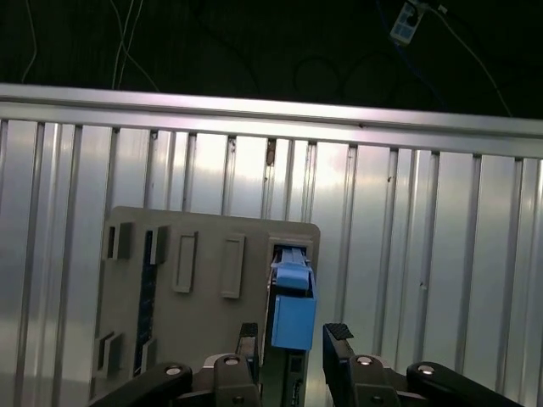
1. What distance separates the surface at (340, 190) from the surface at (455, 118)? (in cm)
13.0 cm or so.
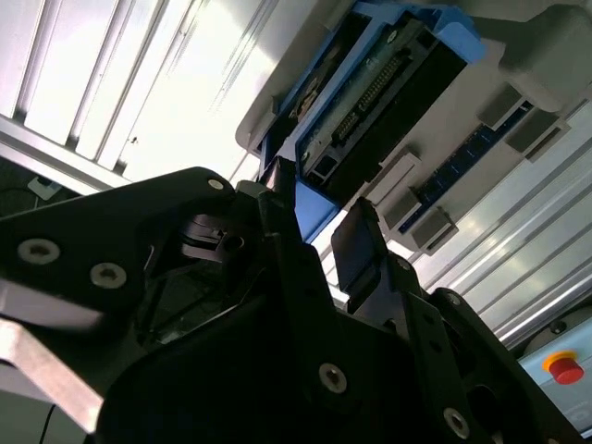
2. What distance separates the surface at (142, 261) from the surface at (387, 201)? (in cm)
26.5 cm or so.
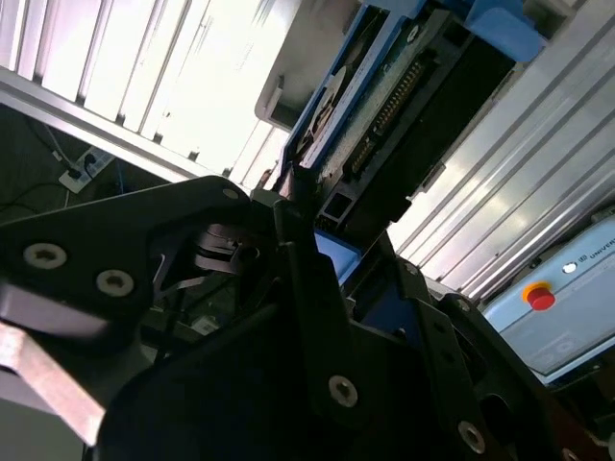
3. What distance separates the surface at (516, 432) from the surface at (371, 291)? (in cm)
5.7 cm or so.
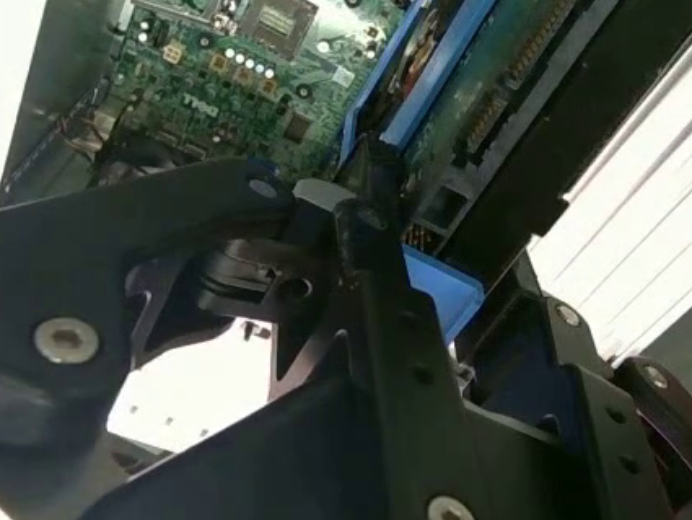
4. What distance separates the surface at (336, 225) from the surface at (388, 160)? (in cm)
3.9 cm or so.
